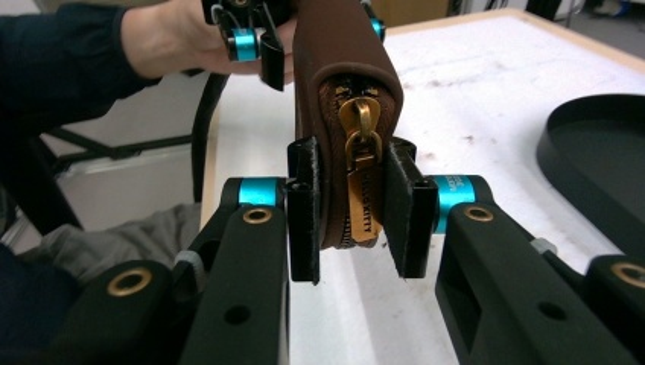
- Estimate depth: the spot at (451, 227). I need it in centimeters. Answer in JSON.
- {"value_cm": 7.7}
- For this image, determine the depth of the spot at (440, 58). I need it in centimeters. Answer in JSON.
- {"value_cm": 47.3}
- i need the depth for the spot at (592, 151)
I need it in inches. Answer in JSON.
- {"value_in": 11.8}
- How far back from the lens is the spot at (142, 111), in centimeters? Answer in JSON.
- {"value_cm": 178.4}
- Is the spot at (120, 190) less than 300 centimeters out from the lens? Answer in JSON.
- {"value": true}
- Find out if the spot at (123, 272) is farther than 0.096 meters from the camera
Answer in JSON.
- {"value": false}
